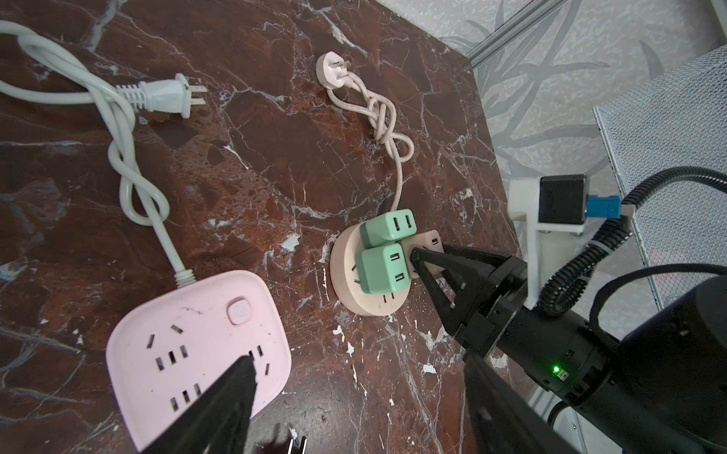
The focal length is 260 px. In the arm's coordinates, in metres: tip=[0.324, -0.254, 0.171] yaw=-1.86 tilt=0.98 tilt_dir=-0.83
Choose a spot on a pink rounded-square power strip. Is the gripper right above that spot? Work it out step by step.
Pink rounded-square power strip: at (188, 314)
Where the gripper would land: (253, 346)
Error right in the picture ≈ -0.045 m
Error up in the picture ≈ 0.021 m
Picture right, in the arm's axes = (cos(yaw), sin(yaw)) = (cos(-1.86), sin(-1.86)) = (-0.285, -0.958)
Picture up, in the arm's axes = (-sin(yaw), cos(yaw)) = (0.958, -0.285)
Move = error right × picture right + error up × picture up = -0.045 × (-0.285, -0.958) + 0.021 × (0.958, -0.285) = (0.033, 0.037) m
Target = tip + move = (0.324, -0.254) + (0.033, 0.037) = (0.357, -0.217) m
Distance to move = √(0.033² + 0.037²) = 0.050 m
Lined up (within 0.02 m)? 0.050 ≥ 0.02, so no
